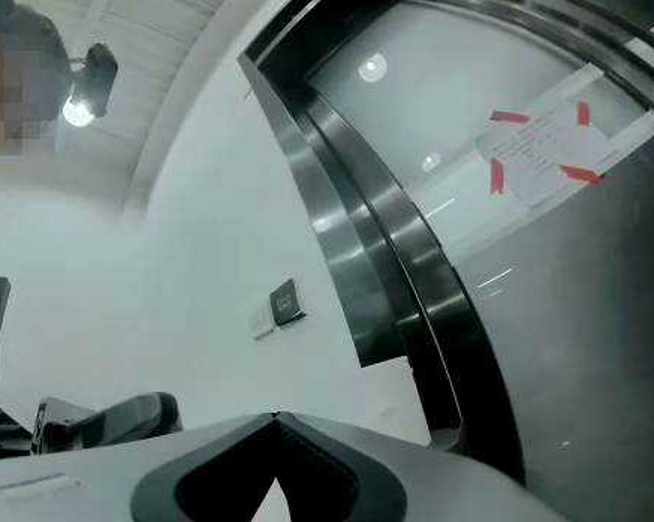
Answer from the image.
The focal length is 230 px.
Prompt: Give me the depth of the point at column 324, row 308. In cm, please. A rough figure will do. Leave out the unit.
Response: 46

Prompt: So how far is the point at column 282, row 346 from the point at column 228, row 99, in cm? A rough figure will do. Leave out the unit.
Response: 179

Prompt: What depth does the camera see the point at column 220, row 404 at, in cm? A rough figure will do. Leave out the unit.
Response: 58

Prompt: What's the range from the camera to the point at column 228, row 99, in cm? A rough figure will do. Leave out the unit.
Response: 143

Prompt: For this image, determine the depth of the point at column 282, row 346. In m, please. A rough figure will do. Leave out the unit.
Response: 0.49

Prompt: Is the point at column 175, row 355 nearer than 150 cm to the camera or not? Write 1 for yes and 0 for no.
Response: 1

